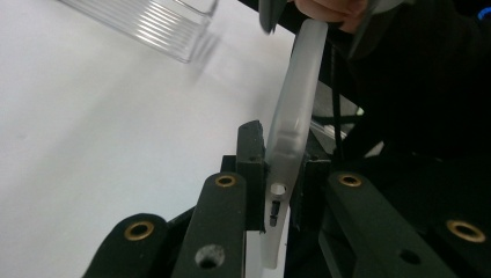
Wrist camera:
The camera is 22.2cm above the table.
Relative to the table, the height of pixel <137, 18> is 0.0cm.
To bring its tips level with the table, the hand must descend 14.3cm.
